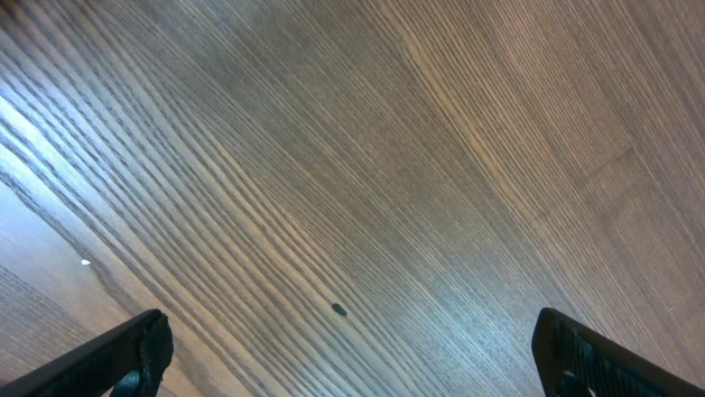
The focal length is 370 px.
Where along the depth axis is point (x=105, y=312), counting from the camera?
1. 52.0 centimetres 2. 10.9 centimetres 3. 23.8 centimetres 4. 5.0 centimetres
Answer:
3. 23.8 centimetres
What's the z-distance of point (x=438, y=139) from the camera?
1. 48.6 centimetres 2. 24.3 centimetres 3. 97.4 centimetres
Answer:
2. 24.3 centimetres
Point (x=424, y=307) from point (x=438, y=139), distance?
1. 12.4 centimetres 2. 27.2 centimetres
Answer:
1. 12.4 centimetres
